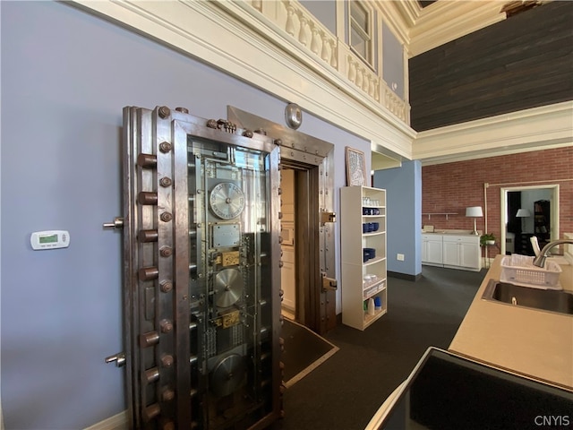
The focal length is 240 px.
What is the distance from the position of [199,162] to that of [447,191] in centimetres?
699

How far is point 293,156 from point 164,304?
5.33 feet

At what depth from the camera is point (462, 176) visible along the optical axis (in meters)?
6.17

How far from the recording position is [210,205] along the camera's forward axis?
1.37 metres

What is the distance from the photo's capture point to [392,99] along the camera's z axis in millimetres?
3961

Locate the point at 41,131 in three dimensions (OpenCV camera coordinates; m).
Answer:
(-1.12, -0.38, 1.08)

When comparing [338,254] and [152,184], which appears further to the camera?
[338,254]

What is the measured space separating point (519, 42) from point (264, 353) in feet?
18.3

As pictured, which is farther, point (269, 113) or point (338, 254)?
point (338, 254)

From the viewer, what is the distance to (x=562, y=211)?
5141 mm

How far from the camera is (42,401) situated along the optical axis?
1082 mm

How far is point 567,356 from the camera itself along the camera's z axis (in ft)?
2.71

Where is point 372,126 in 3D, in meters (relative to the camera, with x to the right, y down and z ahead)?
(1.22, -1.26, 3.40)

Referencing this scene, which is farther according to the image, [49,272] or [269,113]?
[269,113]

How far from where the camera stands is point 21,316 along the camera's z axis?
40.7 inches

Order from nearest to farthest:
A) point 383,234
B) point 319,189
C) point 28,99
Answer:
1. point 28,99
2. point 319,189
3. point 383,234

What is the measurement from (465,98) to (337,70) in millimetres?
2846

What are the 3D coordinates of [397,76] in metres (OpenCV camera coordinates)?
(1.99, -2.49, 4.27)

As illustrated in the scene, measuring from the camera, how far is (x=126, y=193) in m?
1.14

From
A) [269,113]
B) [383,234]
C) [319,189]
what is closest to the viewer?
[269,113]

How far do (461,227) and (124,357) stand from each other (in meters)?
7.36

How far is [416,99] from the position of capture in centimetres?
459

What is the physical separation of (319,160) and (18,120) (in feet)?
7.09
